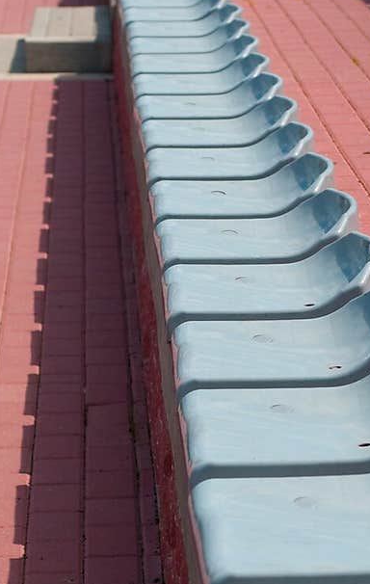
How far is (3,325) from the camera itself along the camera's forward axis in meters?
6.20

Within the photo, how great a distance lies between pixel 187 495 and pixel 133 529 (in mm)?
1322

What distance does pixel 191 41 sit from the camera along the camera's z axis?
803 centimetres

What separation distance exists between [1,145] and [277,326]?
17.0ft

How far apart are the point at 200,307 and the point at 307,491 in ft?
3.65

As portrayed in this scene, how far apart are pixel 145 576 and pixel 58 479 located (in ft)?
2.31

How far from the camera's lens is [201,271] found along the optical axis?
4431 mm

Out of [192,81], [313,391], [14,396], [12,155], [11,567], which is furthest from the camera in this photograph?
[12,155]

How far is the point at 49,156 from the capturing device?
8.78 meters

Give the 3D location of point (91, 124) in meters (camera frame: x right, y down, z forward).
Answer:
(-0.55, -0.98, 9.51)

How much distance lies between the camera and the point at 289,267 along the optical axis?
14.8 ft

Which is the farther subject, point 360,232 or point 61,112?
point 61,112

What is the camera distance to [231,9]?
28.1ft

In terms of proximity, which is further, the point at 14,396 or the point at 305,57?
the point at 305,57

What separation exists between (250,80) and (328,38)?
2.10m

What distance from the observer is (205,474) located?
3092mm

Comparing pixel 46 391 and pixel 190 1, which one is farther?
pixel 190 1

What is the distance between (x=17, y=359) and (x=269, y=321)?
1995 millimetres

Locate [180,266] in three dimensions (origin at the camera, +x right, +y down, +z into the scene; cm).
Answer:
(-1, -7, 446)

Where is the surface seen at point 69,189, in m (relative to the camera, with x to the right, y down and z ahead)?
(-0.58, -0.52, 8.17)

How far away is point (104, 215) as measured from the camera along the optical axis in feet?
25.4

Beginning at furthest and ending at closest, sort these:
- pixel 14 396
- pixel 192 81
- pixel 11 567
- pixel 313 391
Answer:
1. pixel 192 81
2. pixel 14 396
3. pixel 11 567
4. pixel 313 391

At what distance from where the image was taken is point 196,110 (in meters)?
6.61
